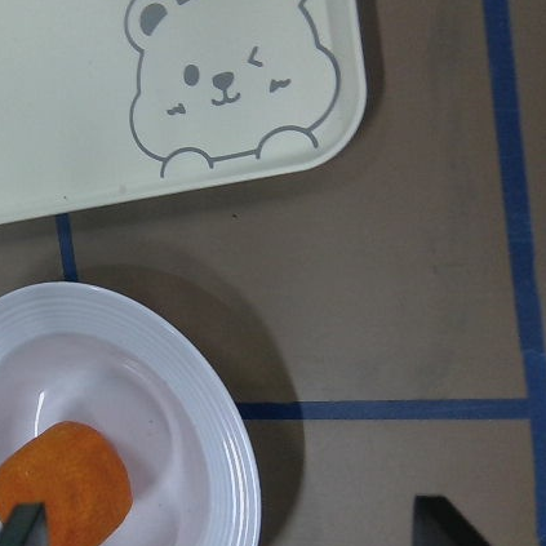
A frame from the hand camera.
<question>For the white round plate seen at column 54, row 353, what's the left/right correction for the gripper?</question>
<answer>8.8 cm to the left.</answer>
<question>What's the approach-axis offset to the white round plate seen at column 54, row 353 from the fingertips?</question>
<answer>19.4 cm.</answer>
